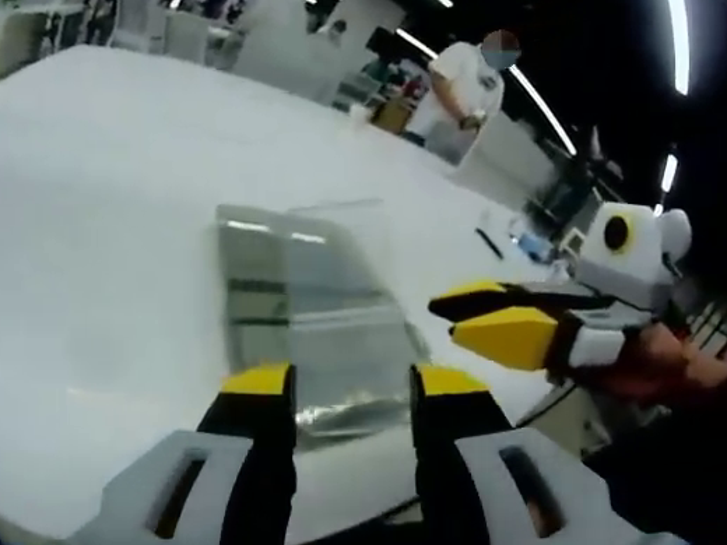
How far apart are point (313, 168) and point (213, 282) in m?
0.36

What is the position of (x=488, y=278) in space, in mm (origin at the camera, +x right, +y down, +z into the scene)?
(264, 18, 591)

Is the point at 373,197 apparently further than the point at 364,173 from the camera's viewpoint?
No

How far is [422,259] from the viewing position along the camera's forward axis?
0.50 m

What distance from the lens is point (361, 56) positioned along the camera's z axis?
12.115ft

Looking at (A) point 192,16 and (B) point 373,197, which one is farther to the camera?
(A) point 192,16

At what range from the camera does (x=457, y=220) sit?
779 mm

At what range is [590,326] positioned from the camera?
11.5 cm

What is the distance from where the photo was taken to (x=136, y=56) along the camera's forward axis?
1.859ft

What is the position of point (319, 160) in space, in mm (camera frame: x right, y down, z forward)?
(-92, -235, 588)

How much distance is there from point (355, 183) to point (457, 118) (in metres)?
1.14

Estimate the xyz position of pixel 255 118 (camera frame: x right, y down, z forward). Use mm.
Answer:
(-255, -359, 597)

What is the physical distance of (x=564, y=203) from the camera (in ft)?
5.53

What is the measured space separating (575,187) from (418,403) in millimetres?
2187

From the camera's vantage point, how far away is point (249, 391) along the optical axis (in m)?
0.09

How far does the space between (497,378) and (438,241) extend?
31.0cm

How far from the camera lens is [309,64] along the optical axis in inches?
46.41

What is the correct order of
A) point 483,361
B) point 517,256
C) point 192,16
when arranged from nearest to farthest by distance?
point 483,361 → point 517,256 → point 192,16

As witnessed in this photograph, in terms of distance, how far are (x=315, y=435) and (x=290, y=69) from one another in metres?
1.51

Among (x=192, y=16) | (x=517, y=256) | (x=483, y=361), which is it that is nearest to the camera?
(x=483, y=361)

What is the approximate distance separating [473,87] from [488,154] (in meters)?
0.52

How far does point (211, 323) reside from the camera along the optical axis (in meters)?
0.23

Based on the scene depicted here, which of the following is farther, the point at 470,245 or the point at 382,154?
the point at 382,154
